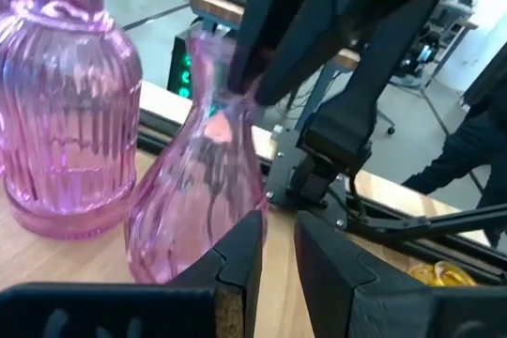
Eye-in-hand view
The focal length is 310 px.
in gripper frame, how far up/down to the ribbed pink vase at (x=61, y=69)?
2.1 inches up.

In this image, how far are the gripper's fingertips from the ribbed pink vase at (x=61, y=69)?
4.0 inches.

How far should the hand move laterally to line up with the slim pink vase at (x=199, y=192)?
1.2 inches left.

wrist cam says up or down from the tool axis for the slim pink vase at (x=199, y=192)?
Up.

